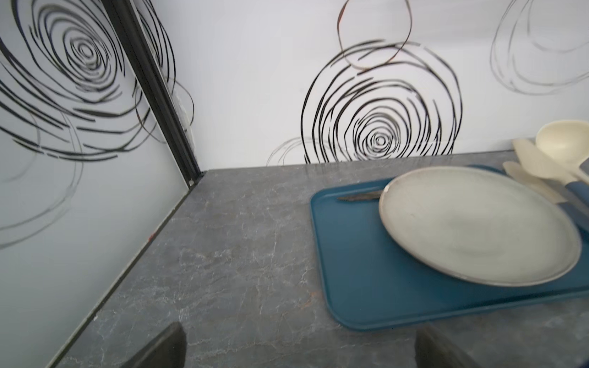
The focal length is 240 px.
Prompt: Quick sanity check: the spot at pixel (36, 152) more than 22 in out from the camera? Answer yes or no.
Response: no

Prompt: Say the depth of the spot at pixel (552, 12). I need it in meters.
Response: The spot at pixel (552, 12) sits about 0.364 m away.

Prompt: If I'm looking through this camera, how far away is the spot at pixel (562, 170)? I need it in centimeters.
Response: The camera is 30.1 cm from the spot at pixel (562, 170).

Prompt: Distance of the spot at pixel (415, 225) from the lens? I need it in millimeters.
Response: The depth is 300 mm.

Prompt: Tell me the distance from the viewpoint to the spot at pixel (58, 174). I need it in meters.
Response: 0.326 m from the camera.

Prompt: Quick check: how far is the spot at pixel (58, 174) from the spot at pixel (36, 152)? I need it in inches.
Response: About 1.3 in apart.

